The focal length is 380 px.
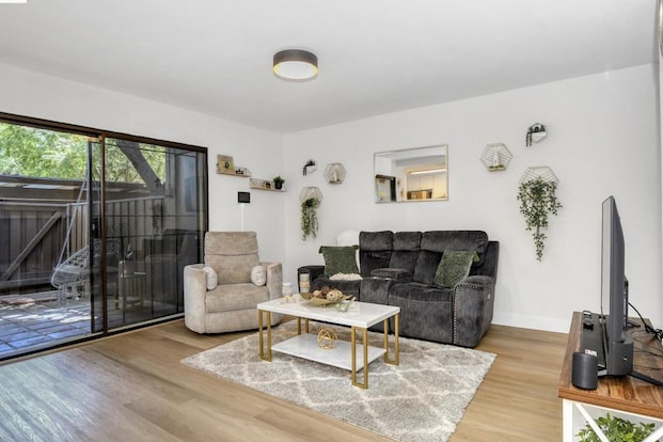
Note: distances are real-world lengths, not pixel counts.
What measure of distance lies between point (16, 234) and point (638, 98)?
5.59m

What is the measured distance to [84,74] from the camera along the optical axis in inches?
135

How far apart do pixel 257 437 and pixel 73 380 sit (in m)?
1.59

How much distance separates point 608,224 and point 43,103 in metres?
4.27

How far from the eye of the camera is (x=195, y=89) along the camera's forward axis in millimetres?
3842

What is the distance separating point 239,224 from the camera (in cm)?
515

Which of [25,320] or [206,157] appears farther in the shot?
[206,157]

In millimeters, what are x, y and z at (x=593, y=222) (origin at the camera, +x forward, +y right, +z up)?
(3552, 2446, -15)

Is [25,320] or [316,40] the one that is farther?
[25,320]

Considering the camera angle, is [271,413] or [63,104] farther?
[63,104]

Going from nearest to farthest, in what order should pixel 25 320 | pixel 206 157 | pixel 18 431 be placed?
1. pixel 18 431
2. pixel 25 320
3. pixel 206 157

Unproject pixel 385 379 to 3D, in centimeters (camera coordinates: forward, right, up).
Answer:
(261, 37, -108)

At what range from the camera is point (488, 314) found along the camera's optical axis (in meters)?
3.49

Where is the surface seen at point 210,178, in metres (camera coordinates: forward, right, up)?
(4.79, -1.51, 0.53)

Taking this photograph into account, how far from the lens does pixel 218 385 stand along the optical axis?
2.57m

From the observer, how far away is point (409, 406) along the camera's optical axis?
2239mm

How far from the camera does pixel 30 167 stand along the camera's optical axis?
3415 mm

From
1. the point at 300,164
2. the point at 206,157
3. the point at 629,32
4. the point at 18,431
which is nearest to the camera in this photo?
the point at 18,431

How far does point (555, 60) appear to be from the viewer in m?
3.22

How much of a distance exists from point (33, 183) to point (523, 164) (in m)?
4.67

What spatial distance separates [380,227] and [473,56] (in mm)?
2342

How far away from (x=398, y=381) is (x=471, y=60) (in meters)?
2.62

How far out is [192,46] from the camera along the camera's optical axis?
2907 millimetres
